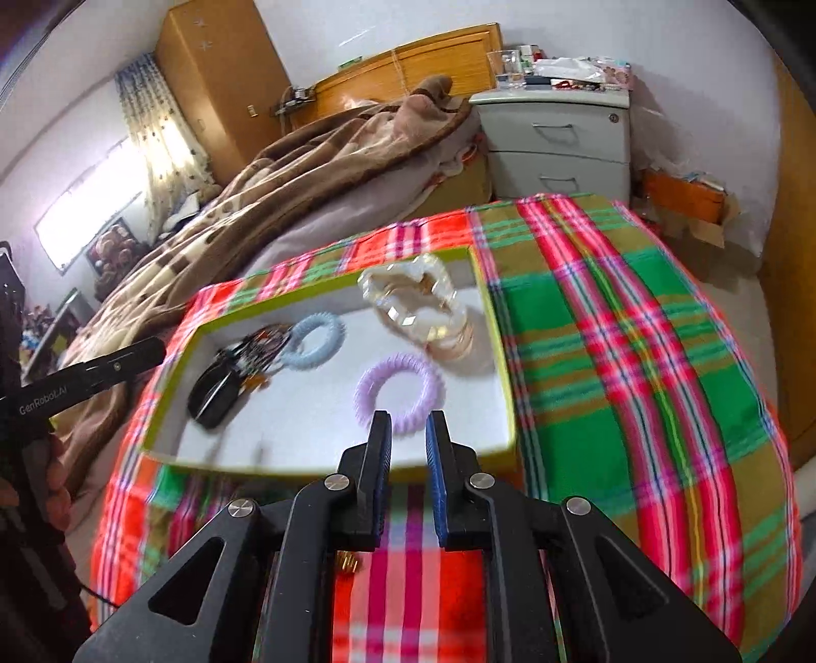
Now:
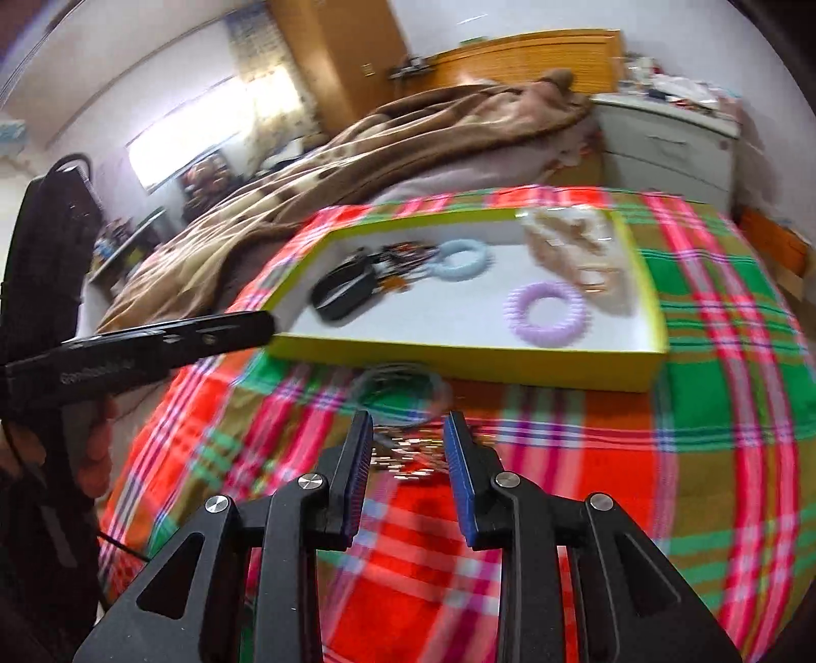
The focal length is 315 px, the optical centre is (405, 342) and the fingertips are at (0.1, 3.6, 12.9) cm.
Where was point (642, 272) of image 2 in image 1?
[493, 330]
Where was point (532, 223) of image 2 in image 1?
[370, 293]
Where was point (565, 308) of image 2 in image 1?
[416, 385]
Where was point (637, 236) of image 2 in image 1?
[507, 264]
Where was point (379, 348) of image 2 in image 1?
[235, 471]
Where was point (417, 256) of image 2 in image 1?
[274, 344]
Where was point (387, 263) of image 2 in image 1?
[247, 359]
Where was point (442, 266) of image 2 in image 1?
[296, 354]
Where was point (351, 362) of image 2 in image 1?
[225, 478]
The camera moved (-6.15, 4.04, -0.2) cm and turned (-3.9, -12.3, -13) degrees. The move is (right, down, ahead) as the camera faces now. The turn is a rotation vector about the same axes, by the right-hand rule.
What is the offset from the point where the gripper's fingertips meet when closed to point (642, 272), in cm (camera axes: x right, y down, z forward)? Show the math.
Match in image 1: (493, 330)
Lens distortion: too large to triangulate
Estimated depth: about 14.4 cm
Right of the camera: about 14.0 cm
Down from the camera: about -4.2 cm
From the fingertips = (right, down, depth) - fingertips = (14.0, -4.2, 14.4) - (0.1, 3.6, 12.9) = (13.9, -7.8, 1.5) cm
If I closed now, would that point be between the fingertips? no
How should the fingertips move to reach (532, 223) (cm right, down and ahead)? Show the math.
Match in image 1: (370, 293)
Lens distortion: too large to triangulate
Estimated depth: about 19.9 cm
Right of the camera: about 9.0 cm
Down from the camera: about -8.5 cm
From the fingertips = (right, down, depth) - fingertips = (9.0, -8.5, 19.9) - (0.1, 3.6, 12.9) = (8.9, -12.1, 7.0) cm
If I closed now, would that point be between the fingertips? no
